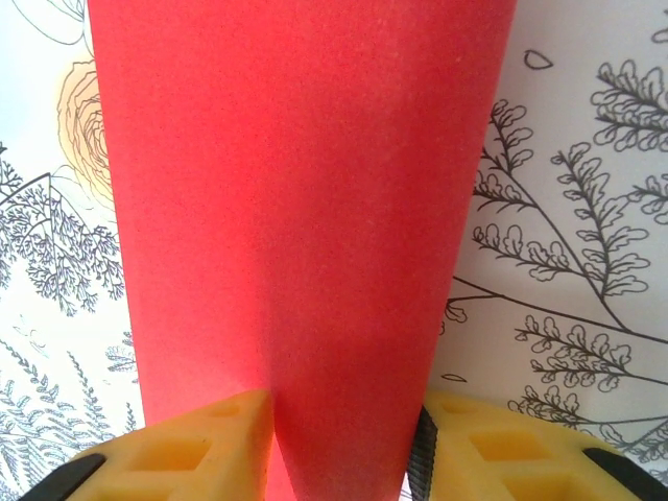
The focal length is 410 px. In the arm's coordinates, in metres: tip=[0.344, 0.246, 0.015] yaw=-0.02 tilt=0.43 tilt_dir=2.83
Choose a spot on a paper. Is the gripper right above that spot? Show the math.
Paper: pixel (303, 209)
Going straight down, the gripper lands at: (342, 405)
Offset right in the image ≈ -0.004 m
Offset up in the image ≈ 0.047 m
Image right, in the arm's axes = (cos(yaw), sin(yaw)) = (cos(-0.02), sin(-0.02)) = (1.000, -0.020)
Image up, in the arm's axes = (-sin(yaw), cos(yaw)) = (0.020, 1.000)
Move = offset right × image right + offset up × image up = -0.004 × (1.000, -0.020) + 0.047 × (0.020, 1.000) = (-0.003, 0.047) m
Target = tip + move = (0.344, 0.246) + (-0.003, 0.047) = (0.341, 0.293) m
Distance to move = √((-0.003)² + 0.047²) = 0.047 m
Lined up (within 0.02 m)? 0.047 ≥ 0.02, so no
